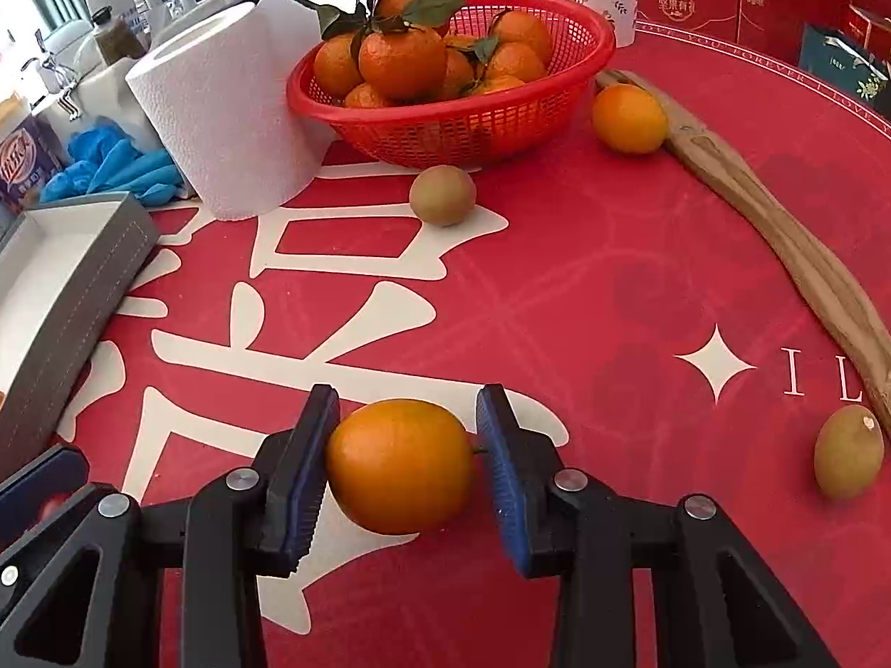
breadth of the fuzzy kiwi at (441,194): 3 centimeters
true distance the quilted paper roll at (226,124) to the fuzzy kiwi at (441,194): 11 centimeters
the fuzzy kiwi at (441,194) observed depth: 17 centimeters
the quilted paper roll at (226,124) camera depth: 18 centimeters
